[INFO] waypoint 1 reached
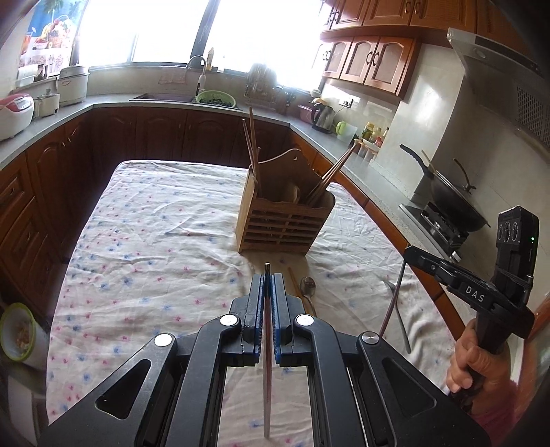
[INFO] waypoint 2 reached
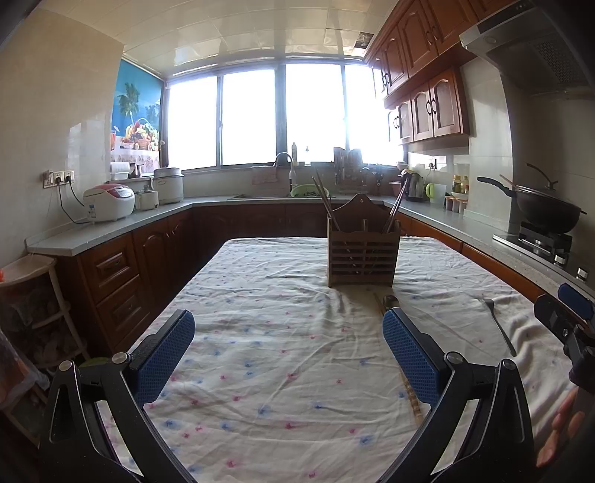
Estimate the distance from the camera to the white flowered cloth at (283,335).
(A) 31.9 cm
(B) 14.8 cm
(A) 31.9 cm
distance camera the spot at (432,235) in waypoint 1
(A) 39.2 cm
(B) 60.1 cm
(B) 60.1 cm
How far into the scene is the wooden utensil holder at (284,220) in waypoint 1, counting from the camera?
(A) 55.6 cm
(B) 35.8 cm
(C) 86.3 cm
(B) 35.8 cm
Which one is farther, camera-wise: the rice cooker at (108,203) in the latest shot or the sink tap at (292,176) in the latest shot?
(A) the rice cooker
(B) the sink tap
(B) the sink tap
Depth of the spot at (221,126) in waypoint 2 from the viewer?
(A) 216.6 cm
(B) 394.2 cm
(A) 216.6 cm
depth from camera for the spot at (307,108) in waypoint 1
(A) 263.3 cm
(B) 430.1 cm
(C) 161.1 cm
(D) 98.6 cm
(C) 161.1 cm
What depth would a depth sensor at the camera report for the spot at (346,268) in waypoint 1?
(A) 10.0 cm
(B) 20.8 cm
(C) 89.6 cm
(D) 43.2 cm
(D) 43.2 cm
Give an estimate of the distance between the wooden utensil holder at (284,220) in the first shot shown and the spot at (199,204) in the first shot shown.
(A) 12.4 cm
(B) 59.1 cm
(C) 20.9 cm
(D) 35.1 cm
(C) 20.9 cm
